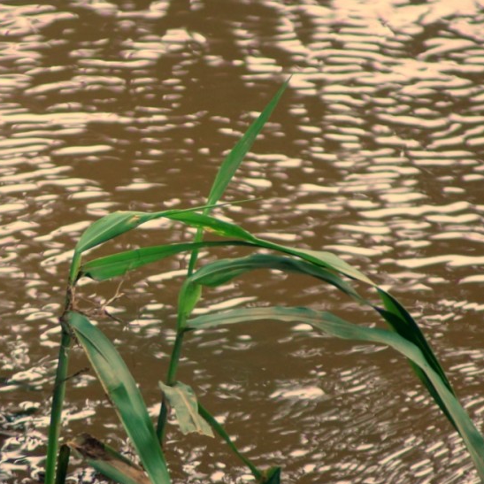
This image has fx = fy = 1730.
Depth to the thin green stalk near (56, 418), please. (Unit: feet) No need to be exact. Tell me briefly.
About 6 feet from the camera.
How much distance separates the camera from the clump of grass near (188, 403)? (Unit: feet) No need to be exact. Answer in a sentence.
I'd estimate 6 feet.
How much distance lies between the clump of grass near (188, 403) and the point at (358, 369), point to point? (Unit: feet) No need to be exact. Tell me briefly.
Close to 2 feet.
Determine whether the green grass blade near (417, 360) is located at a distance greater than 3 feet from the camera. Reply YES or NO.
YES
Distance from camera to the point at (456, 358): does it exceed 20 feet? Reply YES or NO.
NO
